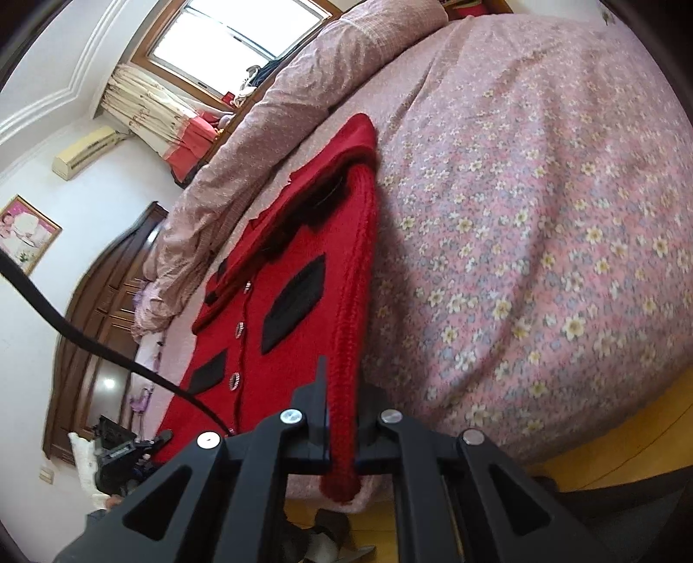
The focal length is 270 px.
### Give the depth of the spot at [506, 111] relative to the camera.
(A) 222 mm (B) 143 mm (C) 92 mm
B

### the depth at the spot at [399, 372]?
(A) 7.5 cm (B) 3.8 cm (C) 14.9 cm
C

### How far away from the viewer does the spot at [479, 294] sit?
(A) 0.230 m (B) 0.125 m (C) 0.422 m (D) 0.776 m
B

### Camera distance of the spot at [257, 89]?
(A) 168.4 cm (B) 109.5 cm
A

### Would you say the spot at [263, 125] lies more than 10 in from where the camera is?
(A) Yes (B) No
A

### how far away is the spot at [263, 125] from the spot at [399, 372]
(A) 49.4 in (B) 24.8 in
B

